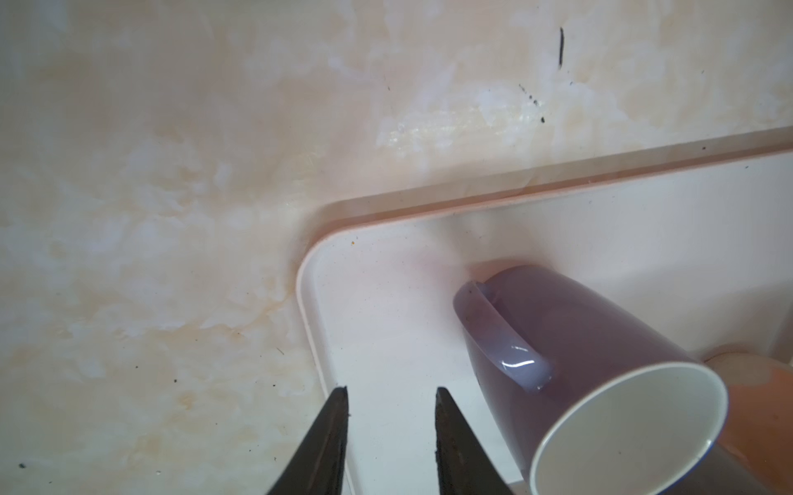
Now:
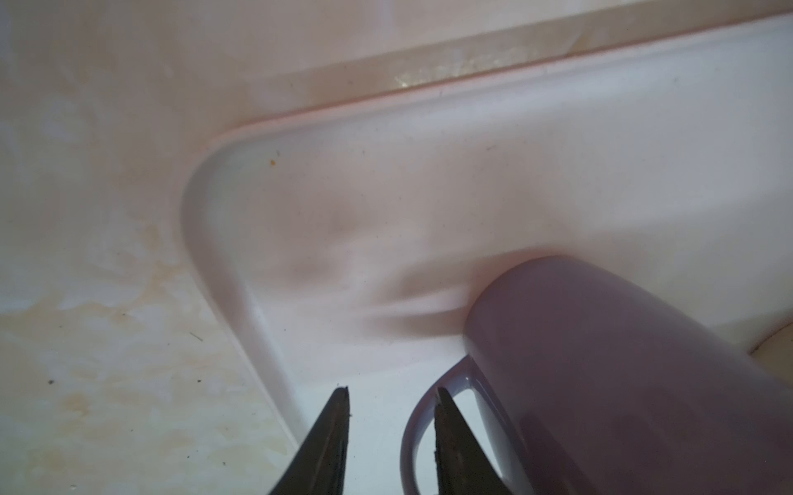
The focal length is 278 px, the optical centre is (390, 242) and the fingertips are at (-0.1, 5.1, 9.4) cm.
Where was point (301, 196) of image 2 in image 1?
[366, 262]
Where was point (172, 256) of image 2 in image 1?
[279, 295]
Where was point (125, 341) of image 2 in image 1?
[233, 353]
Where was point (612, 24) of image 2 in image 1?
[549, 173]
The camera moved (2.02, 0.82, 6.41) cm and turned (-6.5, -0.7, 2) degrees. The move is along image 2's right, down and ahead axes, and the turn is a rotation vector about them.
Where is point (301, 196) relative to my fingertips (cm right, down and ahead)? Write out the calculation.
Match in image 1: (366, 262)
Lens distortion: small
Without the rotation = (366, 262) rotated by (6.5, 0.7, -2) degrees = (370, 231)
Parallax in x = 370 − 301 = 69 px
Pixels from centre = 370 − 390 = -20 px
Depth = (focal length × move right − pixels from centre × move ahead) / parallax = (278 × 2.02 − (-20) × 6.41) / 69 = (561.56 − (-128.2)) / 69 = 689.76 / 69 = 10.0 cm
Right of the camera = (x − centre x) × depth / focal length = (301 − 390) × 10.0 / 278 = -3.2 cm
Down from the camera = (y − centre y) × depth / focal length = (196 − 242) × 10.0 / 278 = -1.7 cm
From the fingertips = (right, down, depth) − fingertips = (-3.2, -1.7, 10.0) − (-0.1, 5.1, 9.4) = (-3.1, -6.8, 0.6) cm
Between the fingers? no
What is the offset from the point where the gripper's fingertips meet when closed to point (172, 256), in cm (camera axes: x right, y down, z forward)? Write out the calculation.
Match in image 1: (279, 295)
Lens distortion: small
Without the rotation = (279, 295) rotated by (6.5, 0.7, -2) degrees = (286, 266)
Parallax in x = 286 − 172 = 114 px
Pixels from centre = 286 − 390 = -104 px
Depth = (focal length × move right − pixels from centre × move ahead) / parallax = (278 × 2.02 − (-104) × 6.41) / 114 = (561.56 − (-666.64)) / 114 = 1228.2 / 114 = 10.8 cm
Right of the camera = (x − centre x) × depth / focal length = (172 − 390) × 10.8 / 278 = -8.5 cm
Down from the camera = (y − centre y) × depth / focal length = (256 − 242) × 10.8 / 278 = 0.5 cm
From the fingertips = (right, down, depth) − fingertips = (-8.5, 0.5, 10.8) − (-0.1, 5.1, 9.4) = (-8.4, -4.6, 1.4) cm
Between the fingers? no
